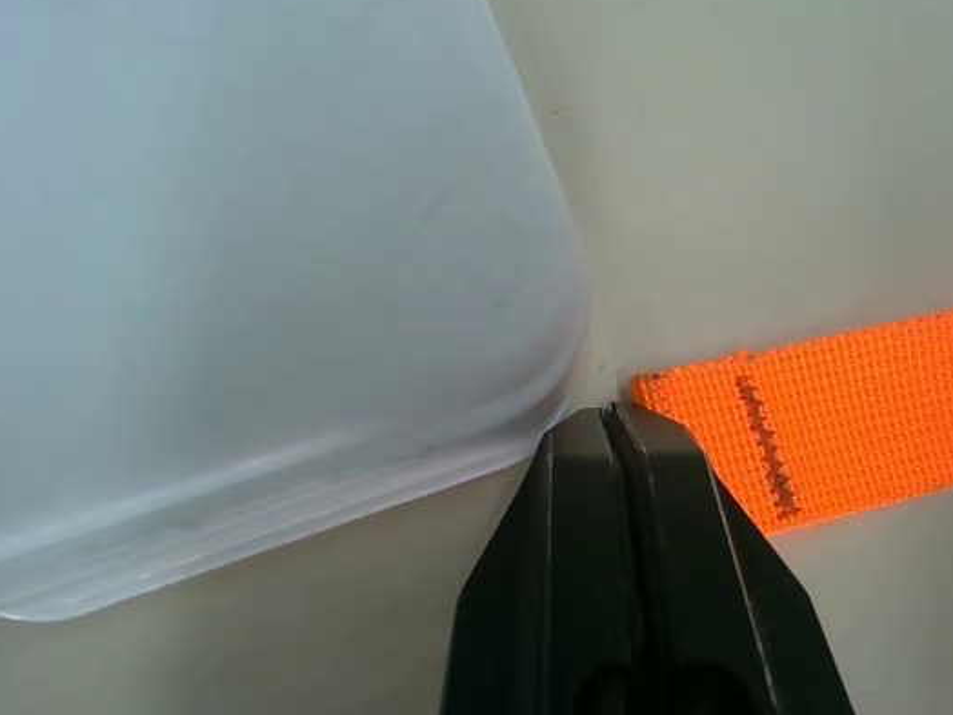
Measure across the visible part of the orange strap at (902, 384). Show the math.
Actual span ≈ 2.6 cm
Edges: (890, 322), (924, 495)
Apparent span = sqrt((924 - 890)^2 + (495 - 322)^2) = 176 px
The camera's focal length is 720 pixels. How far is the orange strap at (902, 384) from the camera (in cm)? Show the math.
Depth = focal length * actual span / apparent span = 720 * 2.6 / 176 = 10.6 cm
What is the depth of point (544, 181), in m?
0.098
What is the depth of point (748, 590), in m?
0.062
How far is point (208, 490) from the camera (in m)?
0.081
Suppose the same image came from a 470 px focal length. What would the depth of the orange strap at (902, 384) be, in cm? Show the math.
Depth = focal length * actual span / apparent span = 470 * 2.6 / 176 = 6.9 cm
